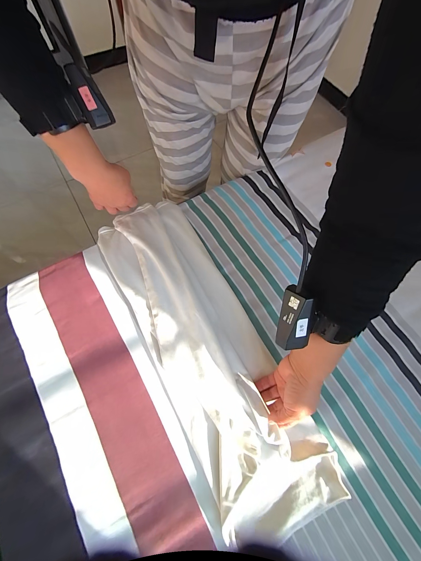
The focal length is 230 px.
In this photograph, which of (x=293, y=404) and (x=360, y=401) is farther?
(x=360, y=401)

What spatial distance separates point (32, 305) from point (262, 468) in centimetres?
49.5

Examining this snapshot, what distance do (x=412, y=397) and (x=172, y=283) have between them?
18.22 inches

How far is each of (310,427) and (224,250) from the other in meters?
0.349

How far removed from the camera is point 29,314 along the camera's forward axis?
0.436 meters

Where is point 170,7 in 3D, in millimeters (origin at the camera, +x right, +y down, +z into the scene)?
(-55, -380, 321)

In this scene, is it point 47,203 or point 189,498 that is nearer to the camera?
point 189,498

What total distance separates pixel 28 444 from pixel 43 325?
7.43 inches

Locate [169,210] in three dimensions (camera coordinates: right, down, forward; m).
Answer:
(-0.093, -0.160, 0.527)

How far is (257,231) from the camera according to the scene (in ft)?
1.668

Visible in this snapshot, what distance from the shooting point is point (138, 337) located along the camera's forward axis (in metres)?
0.423

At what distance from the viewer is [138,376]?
0.403 metres

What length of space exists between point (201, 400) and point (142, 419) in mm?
105

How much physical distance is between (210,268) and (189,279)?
0.174 feet

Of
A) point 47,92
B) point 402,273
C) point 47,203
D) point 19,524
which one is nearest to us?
point 402,273

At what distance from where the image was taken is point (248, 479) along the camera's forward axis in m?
0.344

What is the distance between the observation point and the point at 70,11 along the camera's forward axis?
76.7 centimetres

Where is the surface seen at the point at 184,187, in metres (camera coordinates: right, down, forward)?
(-0.071, -0.253, 0.631)

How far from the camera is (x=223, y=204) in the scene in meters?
0.531

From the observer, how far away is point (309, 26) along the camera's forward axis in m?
0.348

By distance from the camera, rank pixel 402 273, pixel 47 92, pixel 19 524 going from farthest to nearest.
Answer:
1. pixel 19 524
2. pixel 47 92
3. pixel 402 273

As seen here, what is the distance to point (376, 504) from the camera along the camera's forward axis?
34.9 centimetres
